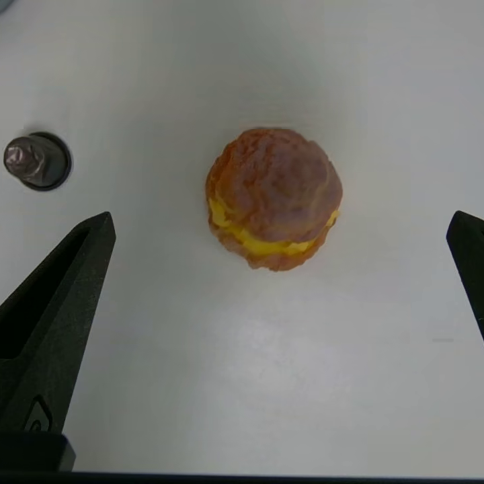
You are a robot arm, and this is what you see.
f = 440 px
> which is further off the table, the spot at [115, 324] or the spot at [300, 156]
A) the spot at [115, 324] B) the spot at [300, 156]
B) the spot at [300, 156]
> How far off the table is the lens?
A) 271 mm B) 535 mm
A) 271 mm
